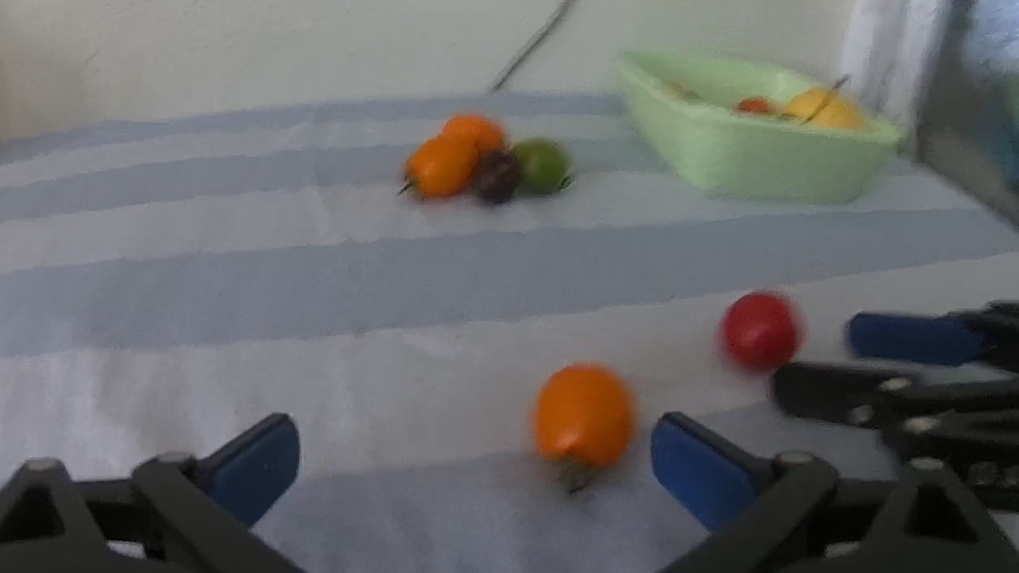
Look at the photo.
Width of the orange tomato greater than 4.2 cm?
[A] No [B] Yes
A
